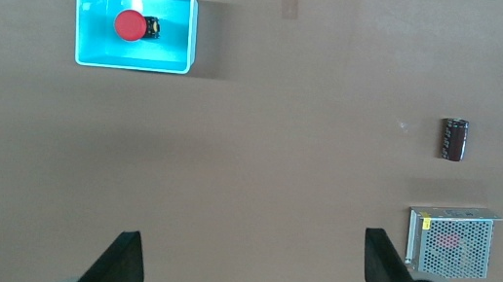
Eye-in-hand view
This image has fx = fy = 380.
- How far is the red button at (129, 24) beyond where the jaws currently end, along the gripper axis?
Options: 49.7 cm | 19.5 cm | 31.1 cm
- 31.1 cm
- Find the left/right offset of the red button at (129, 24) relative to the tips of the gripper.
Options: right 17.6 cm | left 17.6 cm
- left 17.6 cm
